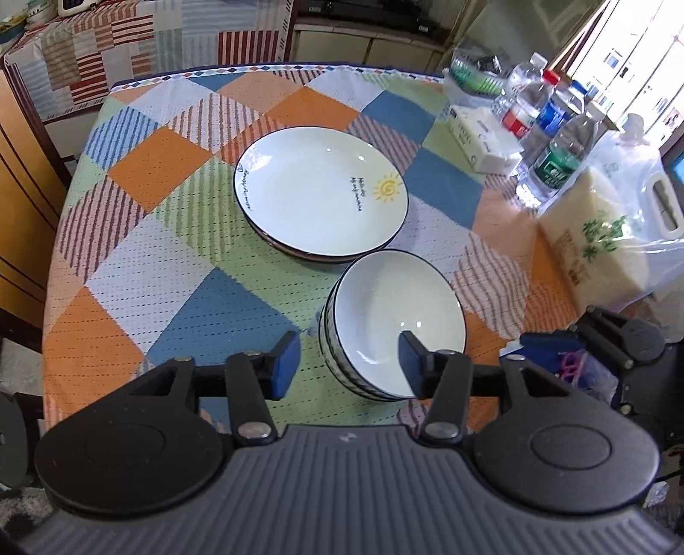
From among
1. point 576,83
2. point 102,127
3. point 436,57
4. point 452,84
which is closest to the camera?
point 576,83

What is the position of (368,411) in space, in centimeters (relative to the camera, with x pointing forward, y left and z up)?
(28.5, -2.1, -14.4)

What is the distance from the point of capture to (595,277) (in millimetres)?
356

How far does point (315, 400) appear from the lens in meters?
0.28

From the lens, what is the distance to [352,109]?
0.52 metres

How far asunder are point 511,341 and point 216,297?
0.35m

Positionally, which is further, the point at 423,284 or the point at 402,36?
the point at 402,36

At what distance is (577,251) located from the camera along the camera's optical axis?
0.38 meters

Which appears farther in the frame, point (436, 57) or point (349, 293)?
point (436, 57)

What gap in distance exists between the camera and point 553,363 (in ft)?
1.14

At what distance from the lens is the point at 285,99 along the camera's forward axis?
0.50 m

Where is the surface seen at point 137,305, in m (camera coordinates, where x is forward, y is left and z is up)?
(0.286, 0.221, -0.045)

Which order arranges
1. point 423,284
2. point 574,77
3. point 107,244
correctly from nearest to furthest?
point 423,284 → point 107,244 → point 574,77

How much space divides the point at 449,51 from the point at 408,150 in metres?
1.02

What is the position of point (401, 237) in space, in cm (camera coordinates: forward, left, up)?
(40.3, -7.1, 3.3)

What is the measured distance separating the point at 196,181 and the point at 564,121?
0.56 metres

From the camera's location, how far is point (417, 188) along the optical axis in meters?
0.45

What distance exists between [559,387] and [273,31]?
55.57 inches

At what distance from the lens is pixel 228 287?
0.32 meters

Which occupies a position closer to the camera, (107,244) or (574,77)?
(107,244)

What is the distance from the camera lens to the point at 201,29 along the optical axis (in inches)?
35.59

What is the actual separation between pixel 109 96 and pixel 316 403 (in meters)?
0.65

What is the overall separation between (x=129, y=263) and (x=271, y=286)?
173 mm
